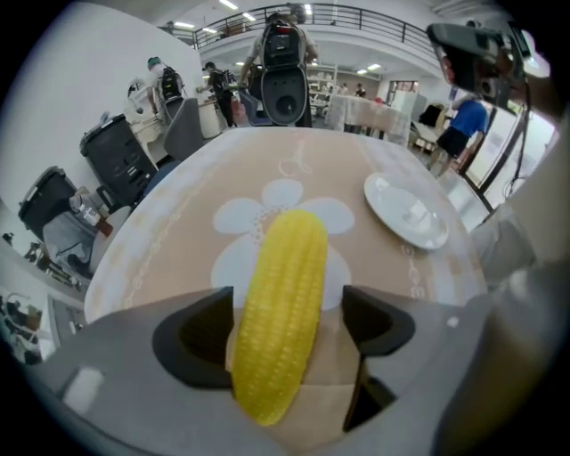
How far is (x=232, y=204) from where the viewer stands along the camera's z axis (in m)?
0.174

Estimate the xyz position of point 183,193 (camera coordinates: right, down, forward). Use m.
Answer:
(-0.177, -0.049, 0.193)

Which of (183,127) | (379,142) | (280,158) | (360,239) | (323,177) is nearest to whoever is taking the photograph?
(360,239)

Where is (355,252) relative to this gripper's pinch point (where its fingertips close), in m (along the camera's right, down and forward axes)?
(0.064, -0.022, 0.019)

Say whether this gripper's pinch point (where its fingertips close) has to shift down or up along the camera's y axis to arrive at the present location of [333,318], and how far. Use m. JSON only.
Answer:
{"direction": "down", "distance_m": 0.026}

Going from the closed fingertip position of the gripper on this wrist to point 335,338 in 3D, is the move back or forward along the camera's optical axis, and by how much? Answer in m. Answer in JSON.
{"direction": "back", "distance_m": 0.027}

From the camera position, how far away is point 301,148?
11.18 inches

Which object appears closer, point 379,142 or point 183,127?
point 379,142

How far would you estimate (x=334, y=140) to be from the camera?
318mm

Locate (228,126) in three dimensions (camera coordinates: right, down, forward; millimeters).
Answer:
(-1396, -2303, 2673)

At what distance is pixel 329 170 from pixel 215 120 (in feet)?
10.840

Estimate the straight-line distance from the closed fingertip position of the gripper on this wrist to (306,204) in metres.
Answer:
0.102

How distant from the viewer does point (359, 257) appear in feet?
0.410

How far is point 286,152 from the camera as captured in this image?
0.270 meters

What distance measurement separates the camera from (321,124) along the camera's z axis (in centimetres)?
285.6

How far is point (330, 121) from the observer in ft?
4.490

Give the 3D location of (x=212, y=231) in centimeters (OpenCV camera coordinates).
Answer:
(-8.8, 1.0, 14.7)

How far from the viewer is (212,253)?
0.130 meters

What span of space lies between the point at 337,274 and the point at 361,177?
181 mm

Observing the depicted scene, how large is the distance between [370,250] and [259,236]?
121mm

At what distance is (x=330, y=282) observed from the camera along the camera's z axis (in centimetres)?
11.2

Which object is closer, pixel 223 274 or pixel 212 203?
pixel 223 274

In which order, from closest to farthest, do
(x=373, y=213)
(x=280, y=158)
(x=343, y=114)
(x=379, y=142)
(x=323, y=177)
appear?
(x=373, y=213) → (x=323, y=177) → (x=280, y=158) → (x=379, y=142) → (x=343, y=114)

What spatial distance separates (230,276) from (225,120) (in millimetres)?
3849

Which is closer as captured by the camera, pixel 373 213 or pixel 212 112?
pixel 373 213

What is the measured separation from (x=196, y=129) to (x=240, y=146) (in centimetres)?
65.0

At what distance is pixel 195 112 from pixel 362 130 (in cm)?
288.8
